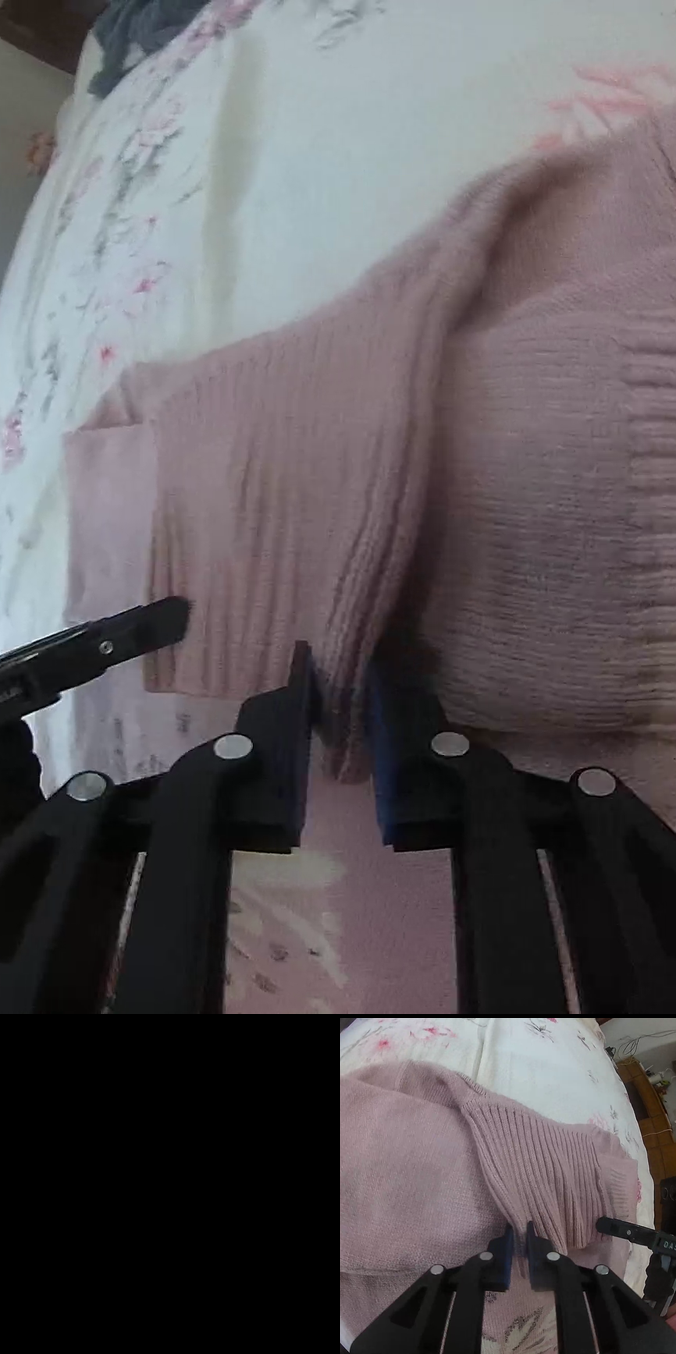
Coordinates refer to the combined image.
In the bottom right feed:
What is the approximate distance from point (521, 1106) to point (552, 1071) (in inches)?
5.46

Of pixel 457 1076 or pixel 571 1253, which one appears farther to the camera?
pixel 571 1253

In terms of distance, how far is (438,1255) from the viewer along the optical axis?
0.324 feet

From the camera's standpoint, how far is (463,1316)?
1.66 inches

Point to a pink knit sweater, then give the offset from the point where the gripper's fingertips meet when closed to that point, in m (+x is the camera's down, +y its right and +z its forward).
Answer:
(397, 1173), offset (-0.045, -0.086, -0.040)

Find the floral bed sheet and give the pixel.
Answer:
(539, 1062)

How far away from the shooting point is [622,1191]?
227mm

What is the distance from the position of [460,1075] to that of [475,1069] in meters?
0.037

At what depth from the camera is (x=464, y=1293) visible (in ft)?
0.177

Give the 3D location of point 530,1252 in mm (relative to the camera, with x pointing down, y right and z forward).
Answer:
(38, 13, 84)

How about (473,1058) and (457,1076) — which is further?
(473,1058)

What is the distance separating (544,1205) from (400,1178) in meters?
0.116

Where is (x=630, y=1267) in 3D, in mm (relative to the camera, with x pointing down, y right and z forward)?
(192, 284, 252)

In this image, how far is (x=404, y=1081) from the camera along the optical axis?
93 mm

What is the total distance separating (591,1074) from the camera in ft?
0.894

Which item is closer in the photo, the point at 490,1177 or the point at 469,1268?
the point at 469,1268

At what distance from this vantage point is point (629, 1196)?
9.66 inches

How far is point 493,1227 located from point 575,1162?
0.114m

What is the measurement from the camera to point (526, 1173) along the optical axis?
13.2 cm
